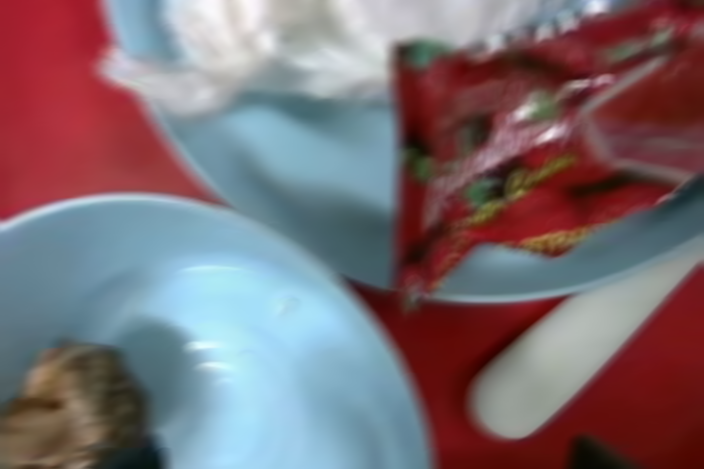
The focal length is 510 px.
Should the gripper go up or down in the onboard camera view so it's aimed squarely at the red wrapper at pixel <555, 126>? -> Up
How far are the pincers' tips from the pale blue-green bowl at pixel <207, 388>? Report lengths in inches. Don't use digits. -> Three inches
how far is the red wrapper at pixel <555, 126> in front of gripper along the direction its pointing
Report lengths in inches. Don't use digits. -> Two inches
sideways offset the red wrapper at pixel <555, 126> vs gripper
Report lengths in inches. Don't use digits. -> Two inches to the right
